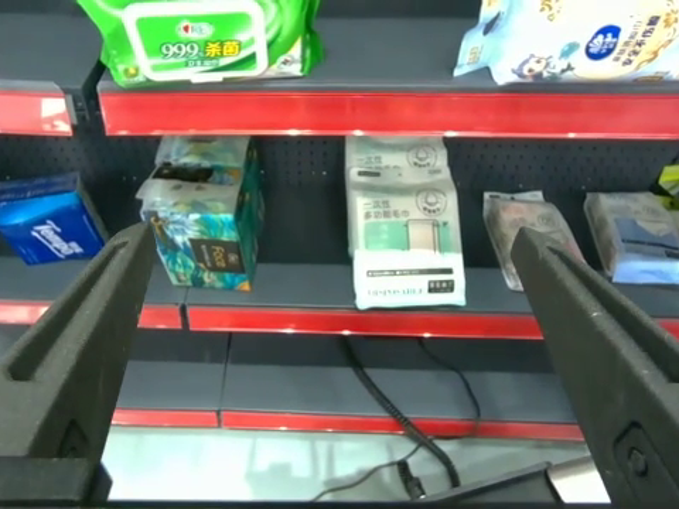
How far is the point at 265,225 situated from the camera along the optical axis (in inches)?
32.92

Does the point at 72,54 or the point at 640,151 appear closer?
the point at 72,54

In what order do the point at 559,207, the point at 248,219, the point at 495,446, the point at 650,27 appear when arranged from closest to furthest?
the point at 650,27
the point at 248,219
the point at 559,207
the point at 495,446

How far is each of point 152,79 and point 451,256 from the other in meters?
0.501

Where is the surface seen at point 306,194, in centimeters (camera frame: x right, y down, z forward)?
(-6.5, -11.4, 88.3)

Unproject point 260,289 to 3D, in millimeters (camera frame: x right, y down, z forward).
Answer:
(-131, 57, 761)

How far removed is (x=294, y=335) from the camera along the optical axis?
3.599ft

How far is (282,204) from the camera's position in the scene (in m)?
0.866

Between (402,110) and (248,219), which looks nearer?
(402,110)

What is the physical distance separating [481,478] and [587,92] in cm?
94.0

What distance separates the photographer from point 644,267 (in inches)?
30.97

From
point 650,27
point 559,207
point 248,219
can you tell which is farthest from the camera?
point 559,207

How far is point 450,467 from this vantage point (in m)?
1.072

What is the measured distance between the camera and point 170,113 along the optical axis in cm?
43.6

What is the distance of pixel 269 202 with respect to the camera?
0.868m

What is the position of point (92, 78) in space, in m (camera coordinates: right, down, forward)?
(-0.243, -0.173, 0.440)

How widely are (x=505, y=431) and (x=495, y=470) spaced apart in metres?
0.117

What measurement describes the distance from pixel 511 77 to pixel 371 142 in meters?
0.392

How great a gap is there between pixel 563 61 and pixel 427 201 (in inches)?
13.86

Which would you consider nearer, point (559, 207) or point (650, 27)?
point (650, 27)

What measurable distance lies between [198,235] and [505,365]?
0.784 metres

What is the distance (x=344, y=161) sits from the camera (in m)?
0.864

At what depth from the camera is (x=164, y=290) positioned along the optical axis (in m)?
0.753
